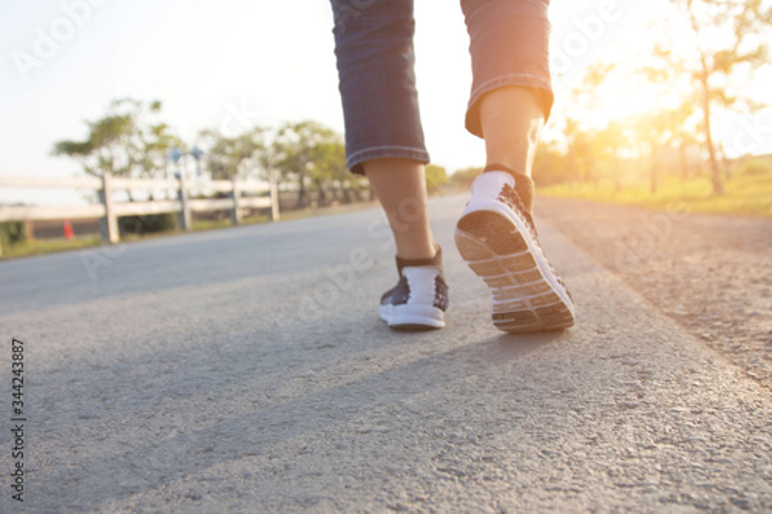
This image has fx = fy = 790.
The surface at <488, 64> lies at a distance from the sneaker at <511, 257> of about 290 mm.
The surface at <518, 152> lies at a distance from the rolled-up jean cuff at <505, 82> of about 99 mm.
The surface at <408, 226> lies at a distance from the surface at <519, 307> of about 253 mm.
